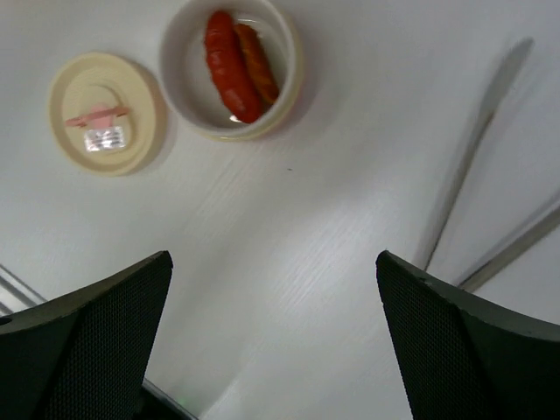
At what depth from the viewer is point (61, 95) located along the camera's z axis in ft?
1.075

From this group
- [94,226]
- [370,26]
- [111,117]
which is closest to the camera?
[370,26]

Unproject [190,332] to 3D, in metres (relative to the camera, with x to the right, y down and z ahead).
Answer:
(-0.098, 0.131, 0.374)

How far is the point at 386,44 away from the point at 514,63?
104mm

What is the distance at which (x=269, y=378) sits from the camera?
0.370m

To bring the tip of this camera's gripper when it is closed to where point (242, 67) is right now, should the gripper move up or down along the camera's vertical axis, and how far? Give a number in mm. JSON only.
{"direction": "up", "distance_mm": 134}

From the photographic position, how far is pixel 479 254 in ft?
1.023

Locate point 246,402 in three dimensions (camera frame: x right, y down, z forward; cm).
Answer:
(-3.8, 21.3, 38.1)

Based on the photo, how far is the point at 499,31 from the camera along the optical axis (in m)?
0.275

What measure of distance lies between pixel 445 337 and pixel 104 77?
34.8 cm

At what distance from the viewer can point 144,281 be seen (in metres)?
0.122

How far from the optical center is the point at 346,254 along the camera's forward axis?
33.0 centimetres

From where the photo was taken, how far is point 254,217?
33.6cm

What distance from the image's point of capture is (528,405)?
6.4 centimetres

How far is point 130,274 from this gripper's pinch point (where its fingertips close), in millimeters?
58

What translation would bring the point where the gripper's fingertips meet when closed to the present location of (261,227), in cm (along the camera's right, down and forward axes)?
(-1.5, -0.6, 18.8)

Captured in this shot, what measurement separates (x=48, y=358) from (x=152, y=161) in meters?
0.292

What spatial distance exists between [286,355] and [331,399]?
6.8 centimetres

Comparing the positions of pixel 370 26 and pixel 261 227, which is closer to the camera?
pixel 370 26

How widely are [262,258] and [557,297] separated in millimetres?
275

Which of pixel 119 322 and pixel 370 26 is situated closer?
pixel 119 322

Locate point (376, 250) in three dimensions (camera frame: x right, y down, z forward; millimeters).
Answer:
(92, 36, 325)

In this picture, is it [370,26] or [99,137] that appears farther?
[99,137]

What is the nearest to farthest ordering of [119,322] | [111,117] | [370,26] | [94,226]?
[119,322] < [370,26] < [111,117] < [94,226]

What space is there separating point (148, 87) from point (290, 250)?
0.667 feet

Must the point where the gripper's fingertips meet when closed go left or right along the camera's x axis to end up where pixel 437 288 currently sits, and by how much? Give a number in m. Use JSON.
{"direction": "right", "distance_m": 0.051}

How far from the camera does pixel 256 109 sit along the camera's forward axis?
0.270 meters
